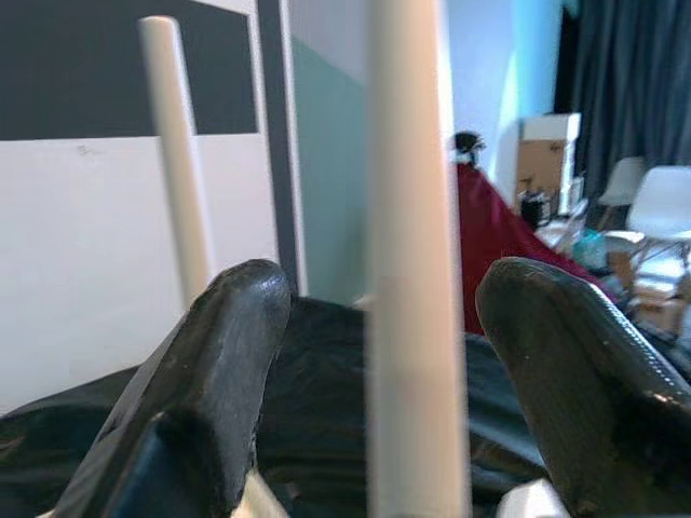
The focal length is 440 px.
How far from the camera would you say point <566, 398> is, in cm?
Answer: 6.8 cm
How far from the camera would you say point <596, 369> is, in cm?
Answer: 6.3 cm
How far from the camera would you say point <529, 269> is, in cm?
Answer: 8.7 cm
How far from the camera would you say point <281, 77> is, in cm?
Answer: 84.1 cm
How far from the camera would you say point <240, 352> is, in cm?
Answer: 7.1 cm
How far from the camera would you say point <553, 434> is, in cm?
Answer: 7.2 cm
